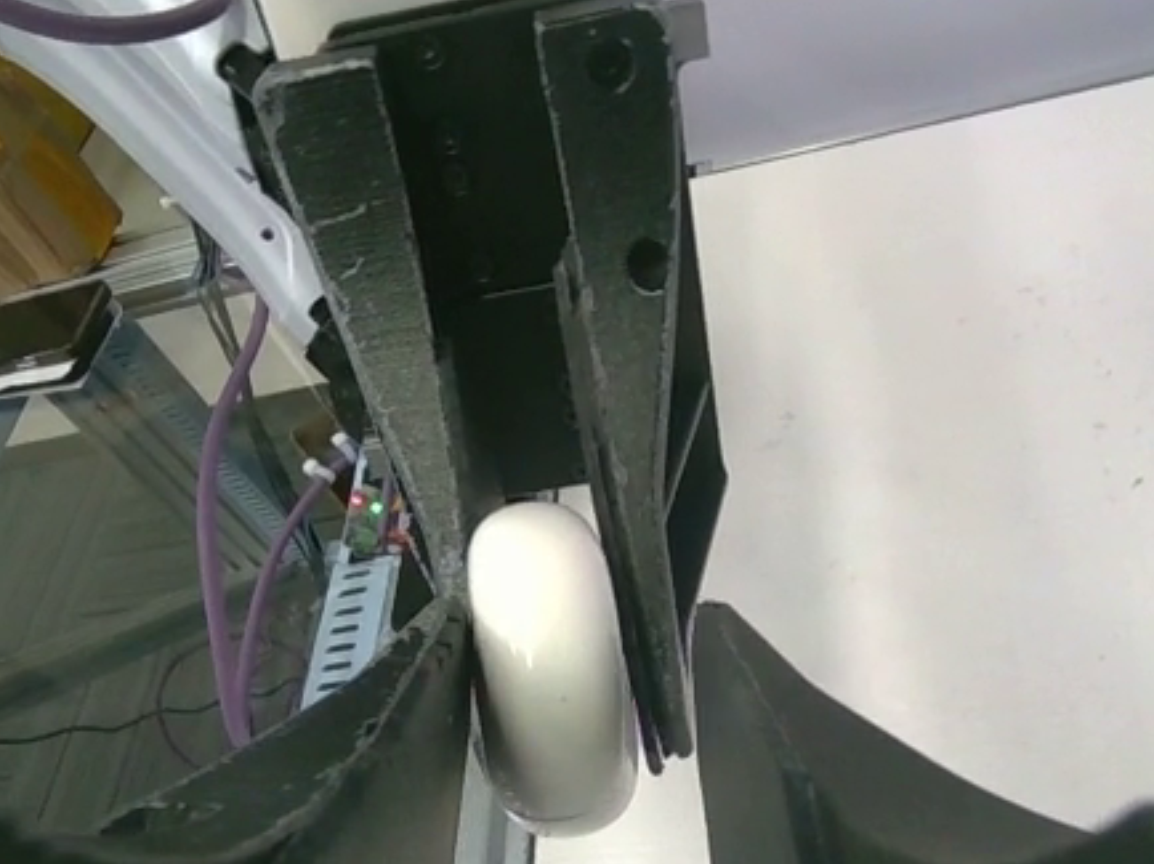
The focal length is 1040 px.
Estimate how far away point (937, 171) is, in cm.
61.3
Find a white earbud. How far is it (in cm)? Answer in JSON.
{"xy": [557, 719], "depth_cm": 14.5}
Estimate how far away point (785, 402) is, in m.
0.54
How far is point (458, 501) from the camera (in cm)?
17.3
